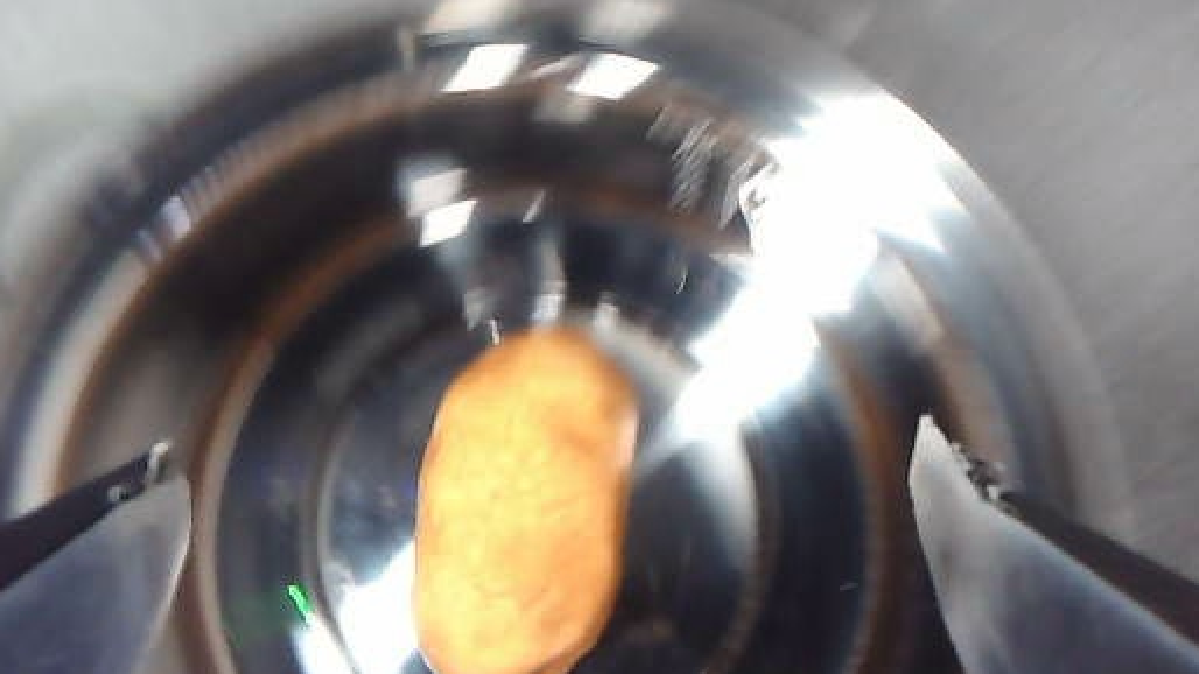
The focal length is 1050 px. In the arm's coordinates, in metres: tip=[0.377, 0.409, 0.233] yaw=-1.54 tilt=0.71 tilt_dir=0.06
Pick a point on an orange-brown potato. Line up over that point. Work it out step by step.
Orange-brown potato: at (521, 509)
Going straight down, the gripper lands at: (563, 548)
Offset right in the picture ≈ -0.010 m
Offset up in the picture ≈ 0.008 m
Picture right, in the arm's axes = (cos(yaw), sin(yaw)) = (cos(-1.54), sin(-1.54)) = (0.031, -1.000)
Picture up, in the arm's axes = (-sin(yaw), cos(yaw)) = (1.000, 0.031)
Move = offset right × picture right + offset up × picture up = -0.010 × (0.031, -1.000) + 0.008 × (1.000, 0.031) = (0.008, 0.010) m
Goal = tip + move = (0.377, 0.409) + (0.008, 0.010) = (0.385, 0.419) m
Length of the move = √(0.008² + 0.010²) = 0.013 m
Lined up before moving (within 0.02 m)? 0.013 < 0.02, so yes
